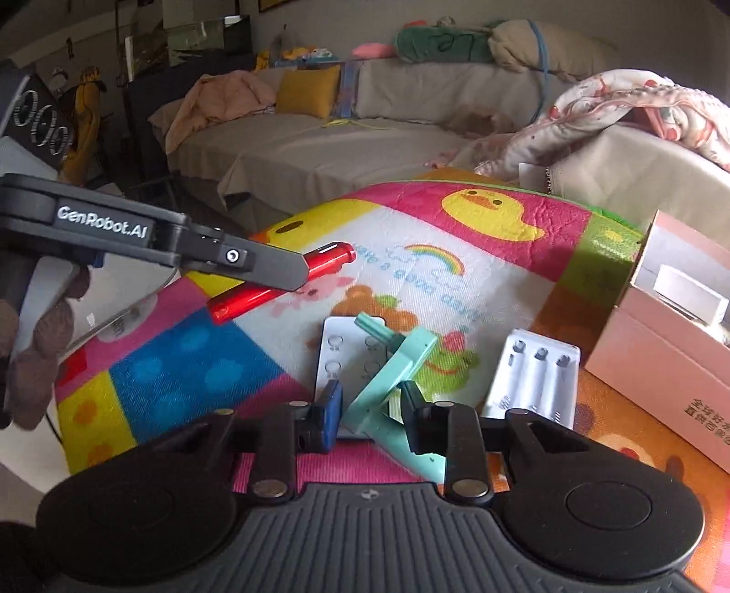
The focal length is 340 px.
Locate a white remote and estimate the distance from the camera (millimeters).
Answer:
(340, 361), 189 millimeters

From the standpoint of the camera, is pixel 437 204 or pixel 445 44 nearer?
pixel 437 204

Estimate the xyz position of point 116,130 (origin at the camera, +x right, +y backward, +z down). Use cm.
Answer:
(-230.5, -213.3, -161.2)

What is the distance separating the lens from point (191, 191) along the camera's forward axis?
1.50m

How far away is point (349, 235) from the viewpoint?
0.30m

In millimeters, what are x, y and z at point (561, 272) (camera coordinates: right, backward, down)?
(170, -266, -31)

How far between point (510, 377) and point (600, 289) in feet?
0.51

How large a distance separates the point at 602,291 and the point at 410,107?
118.8 cm

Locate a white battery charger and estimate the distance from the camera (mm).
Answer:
(534,383), 171 mm

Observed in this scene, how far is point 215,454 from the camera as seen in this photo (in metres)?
0.06

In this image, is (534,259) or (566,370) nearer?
(566,370)

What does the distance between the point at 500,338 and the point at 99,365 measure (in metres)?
0.29

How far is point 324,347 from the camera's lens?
197 mm

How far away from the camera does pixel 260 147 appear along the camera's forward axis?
1008mm

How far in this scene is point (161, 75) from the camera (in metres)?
1.49

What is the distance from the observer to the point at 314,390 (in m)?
0.18

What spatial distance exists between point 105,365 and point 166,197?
1961 millimetres

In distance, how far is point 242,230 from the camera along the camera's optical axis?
1256 millimetres

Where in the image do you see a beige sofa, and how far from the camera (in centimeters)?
[347, 137], 91.3 centimeters

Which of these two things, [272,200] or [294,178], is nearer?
[294,178]
